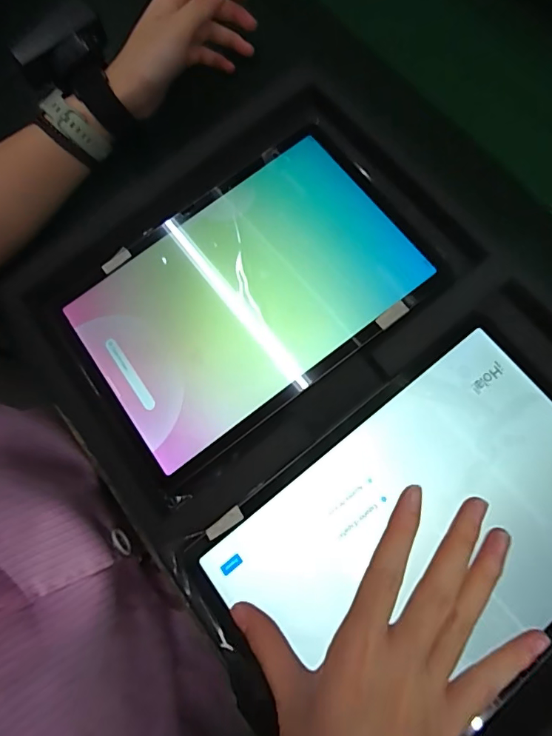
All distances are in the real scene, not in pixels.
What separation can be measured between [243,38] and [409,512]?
386 mm

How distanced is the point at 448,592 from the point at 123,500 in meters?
0.214

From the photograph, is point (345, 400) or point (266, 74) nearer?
point (345, 400)

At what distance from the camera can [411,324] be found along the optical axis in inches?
11.96

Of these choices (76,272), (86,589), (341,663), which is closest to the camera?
(341,663)

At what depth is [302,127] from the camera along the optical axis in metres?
0.327

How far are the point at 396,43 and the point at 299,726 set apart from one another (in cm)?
47.0

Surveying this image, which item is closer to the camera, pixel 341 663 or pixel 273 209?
pixel 341 663

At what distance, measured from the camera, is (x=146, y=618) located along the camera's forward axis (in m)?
0.326

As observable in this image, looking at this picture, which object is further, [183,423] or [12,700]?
[183,423]

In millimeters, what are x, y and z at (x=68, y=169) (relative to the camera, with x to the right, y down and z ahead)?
(-162, -156, 328)

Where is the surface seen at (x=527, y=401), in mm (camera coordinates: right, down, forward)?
(163, 19, 302)

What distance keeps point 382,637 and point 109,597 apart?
165mm

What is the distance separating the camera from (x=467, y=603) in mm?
232

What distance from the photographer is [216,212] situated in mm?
332

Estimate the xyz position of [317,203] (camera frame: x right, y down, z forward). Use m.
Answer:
(0.031, -0.127, 0.331)

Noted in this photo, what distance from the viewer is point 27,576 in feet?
0.875

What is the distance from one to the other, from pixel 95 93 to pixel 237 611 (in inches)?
14.39

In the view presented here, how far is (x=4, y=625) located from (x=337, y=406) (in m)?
0.220

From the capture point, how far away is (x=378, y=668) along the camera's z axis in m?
0.218

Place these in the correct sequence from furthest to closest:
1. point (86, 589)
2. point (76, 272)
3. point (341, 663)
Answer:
point (76, 272) → point (86, 589) → point (341, 663)

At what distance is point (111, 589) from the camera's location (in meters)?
0.292

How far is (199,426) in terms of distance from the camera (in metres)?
0.316
